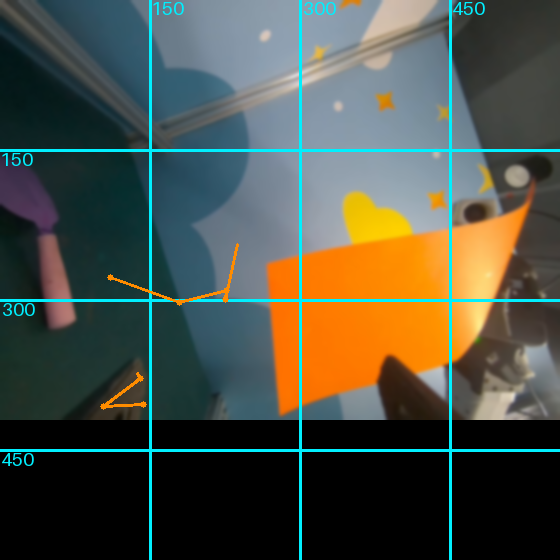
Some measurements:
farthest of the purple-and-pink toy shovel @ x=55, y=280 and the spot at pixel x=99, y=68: the spot at pixel x=99, y=68
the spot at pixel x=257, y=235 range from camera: 24.2 inches
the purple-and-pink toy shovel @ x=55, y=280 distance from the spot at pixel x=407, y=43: 34.3 inches
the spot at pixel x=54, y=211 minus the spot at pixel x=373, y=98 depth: -15.5 inches
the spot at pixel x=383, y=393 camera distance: 3.4 inches
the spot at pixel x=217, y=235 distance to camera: 24.1 inches
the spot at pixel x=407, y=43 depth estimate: 26.5 inches
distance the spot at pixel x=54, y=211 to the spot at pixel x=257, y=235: 16.3 inches
